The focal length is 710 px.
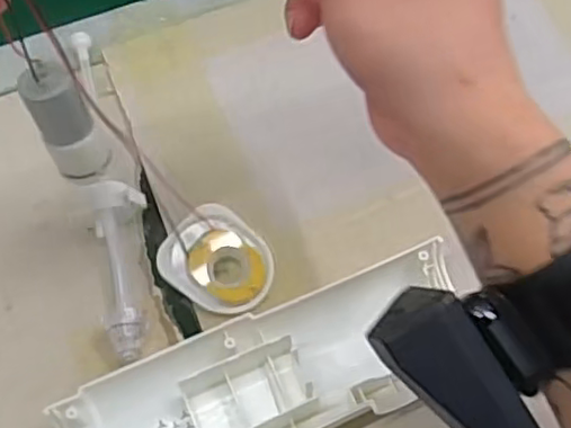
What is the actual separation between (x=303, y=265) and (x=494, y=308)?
0.155 m

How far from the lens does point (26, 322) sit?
0.378 meters

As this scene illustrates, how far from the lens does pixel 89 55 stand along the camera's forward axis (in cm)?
45.8

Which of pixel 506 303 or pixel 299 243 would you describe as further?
pixel 299 243

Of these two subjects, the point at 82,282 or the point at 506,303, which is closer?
the point at 506,303

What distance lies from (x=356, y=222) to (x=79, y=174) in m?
0.149

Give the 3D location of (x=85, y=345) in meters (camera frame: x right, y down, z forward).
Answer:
(-0.104, 0.068, 0.371)

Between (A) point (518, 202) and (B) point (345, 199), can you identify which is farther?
(B) point (345, 199)

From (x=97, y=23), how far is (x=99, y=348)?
0.230 m

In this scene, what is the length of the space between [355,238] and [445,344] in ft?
0.512

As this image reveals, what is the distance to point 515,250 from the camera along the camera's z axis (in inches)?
9.24

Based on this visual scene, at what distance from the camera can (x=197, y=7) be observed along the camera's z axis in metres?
0.479

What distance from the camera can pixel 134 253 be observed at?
0.394m

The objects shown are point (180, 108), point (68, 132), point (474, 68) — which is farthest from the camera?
point (180, 108)

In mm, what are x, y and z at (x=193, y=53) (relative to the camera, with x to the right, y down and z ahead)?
(-59, -103, 459)

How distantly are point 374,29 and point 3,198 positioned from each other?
10.85 inches

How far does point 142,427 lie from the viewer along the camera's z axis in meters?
0.344

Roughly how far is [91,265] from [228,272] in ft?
0.248

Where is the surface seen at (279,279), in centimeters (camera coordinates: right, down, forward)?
(-0.3, 3.5, 38.0)

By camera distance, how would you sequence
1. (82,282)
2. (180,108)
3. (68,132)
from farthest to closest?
(180,108) > (82,282) > (68,132)

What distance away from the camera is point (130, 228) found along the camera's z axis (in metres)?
0.399

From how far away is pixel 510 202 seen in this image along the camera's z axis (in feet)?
0.757

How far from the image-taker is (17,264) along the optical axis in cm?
39.8
